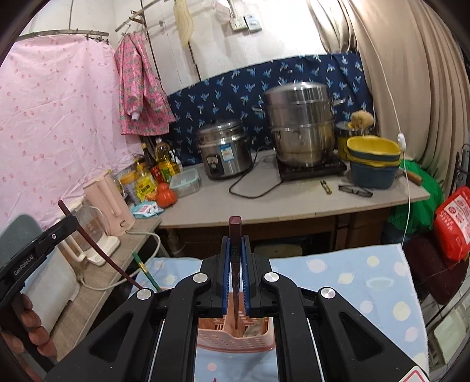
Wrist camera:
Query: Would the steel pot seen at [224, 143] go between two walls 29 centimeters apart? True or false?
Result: true
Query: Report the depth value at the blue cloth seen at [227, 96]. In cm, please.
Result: 91.2 centimeters
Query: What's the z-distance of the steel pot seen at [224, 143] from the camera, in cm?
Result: 77.9 centimeters
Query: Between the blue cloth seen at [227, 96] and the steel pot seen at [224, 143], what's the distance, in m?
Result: 0.359 meters
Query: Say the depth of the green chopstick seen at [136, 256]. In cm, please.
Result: 26.1 centimeters
